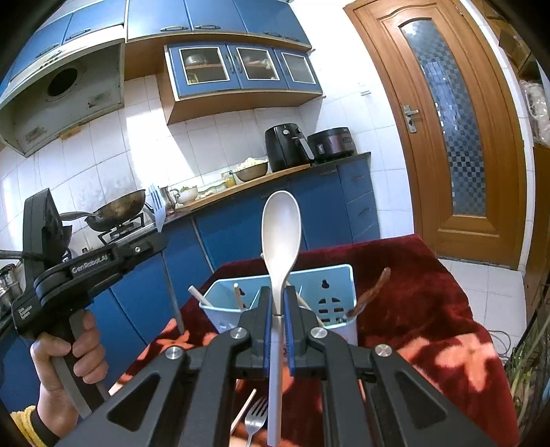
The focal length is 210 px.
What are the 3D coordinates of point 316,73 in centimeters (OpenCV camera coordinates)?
(31.9, -128.7, 124.5)

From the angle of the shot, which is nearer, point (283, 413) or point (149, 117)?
point (283, 413)

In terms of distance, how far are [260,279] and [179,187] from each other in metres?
1.045

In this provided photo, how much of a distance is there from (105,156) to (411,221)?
1.987m

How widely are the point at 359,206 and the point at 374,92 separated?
0.809 m

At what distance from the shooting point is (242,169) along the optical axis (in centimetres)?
104.6

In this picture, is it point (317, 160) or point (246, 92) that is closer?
point (246, 92)

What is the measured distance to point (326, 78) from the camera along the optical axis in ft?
4.025

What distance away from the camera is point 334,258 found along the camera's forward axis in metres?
0.477

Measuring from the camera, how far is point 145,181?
985 millimetres

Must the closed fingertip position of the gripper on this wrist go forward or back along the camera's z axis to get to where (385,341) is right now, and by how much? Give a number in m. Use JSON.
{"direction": "forward", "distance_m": 0.110}

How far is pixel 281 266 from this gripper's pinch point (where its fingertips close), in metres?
0.021

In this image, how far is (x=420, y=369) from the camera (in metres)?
0.159

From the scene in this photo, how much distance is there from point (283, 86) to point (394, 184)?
3.224 feet

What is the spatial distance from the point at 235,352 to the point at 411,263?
0.385 meters

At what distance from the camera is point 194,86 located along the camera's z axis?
0.788 metres

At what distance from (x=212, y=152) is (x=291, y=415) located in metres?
1.328

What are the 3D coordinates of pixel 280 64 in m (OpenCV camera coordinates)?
(0.033, -1.162, 1.053)

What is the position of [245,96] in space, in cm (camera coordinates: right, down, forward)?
(-17.7, -83.6, 102.5)

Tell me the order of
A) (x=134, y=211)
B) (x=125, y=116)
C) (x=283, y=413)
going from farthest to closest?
(x=125, y=116) > (x=134, y=211) > (x=283, y=413)

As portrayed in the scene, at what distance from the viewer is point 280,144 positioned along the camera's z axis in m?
1.140

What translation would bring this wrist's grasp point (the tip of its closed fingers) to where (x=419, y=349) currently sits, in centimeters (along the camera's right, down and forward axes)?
(17.1, 9.5, 5.3)

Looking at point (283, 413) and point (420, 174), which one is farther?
point (420, 174)

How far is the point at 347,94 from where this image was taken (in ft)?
3.888

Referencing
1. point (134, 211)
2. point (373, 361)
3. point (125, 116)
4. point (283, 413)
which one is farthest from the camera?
point (125, 116)

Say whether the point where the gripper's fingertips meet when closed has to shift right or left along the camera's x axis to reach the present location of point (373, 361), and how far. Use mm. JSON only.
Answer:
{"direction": "right", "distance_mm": 34}

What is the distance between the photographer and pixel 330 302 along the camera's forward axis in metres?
0.263
